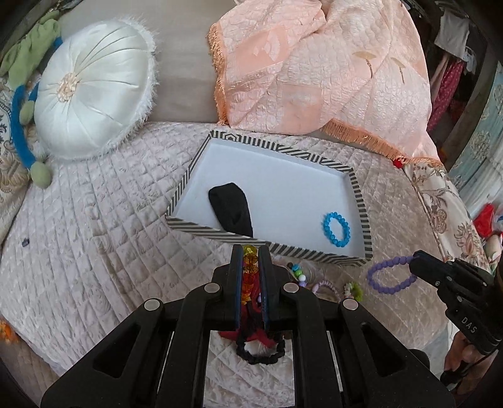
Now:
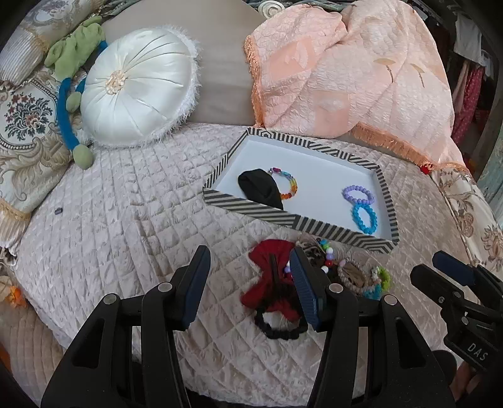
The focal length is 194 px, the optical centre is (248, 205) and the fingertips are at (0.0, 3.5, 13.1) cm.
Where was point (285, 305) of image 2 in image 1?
[261, 334]
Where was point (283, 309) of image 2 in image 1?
[260, 338]
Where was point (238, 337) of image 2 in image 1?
[221, 365]
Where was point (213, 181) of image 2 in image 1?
[176, 202]
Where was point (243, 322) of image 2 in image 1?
[224, 352]
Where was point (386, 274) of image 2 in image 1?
[359, 289]
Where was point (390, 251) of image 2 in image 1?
[363, 264]
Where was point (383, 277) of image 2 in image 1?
[355, 293]
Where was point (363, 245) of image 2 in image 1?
[335, 262]
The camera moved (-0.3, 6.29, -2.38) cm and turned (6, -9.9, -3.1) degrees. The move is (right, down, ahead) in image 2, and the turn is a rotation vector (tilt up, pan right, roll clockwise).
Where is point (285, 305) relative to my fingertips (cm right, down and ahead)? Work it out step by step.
Same point in image 1: (261, 334)
Lens distortion: too large to triangulate
Depth by eye ≈ 19.5 cm
Right of the camera ≈ 4.1 cm
Down from the camera ≈ 11.3 cm
From the fingertips = (right, down, depth) − fingertips = (4.1, 11.3, 19.5) − (0.0, 3.5, 13.1) = (4.1, 7.8, 6.4) cm
If I closed now, would that point be between the fingertips? no
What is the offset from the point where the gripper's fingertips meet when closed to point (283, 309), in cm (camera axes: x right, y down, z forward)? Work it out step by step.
Same point in image 1: (260, 338)
Lens distortion: too large to triangulate
Depth by eye ≈ 19.5 cm
Right of the camera ≈ 4.0 cm
Down from the camera ≈ 11.8 cm
From the fingertips = (right, down, depth) − fingertips = (4.0, 11.8, 19.5) − (0.0, 3.5, 13.1) = (4.0, 8.3, 6.4) cm
If I closed now, would that point be between the fingertips? no
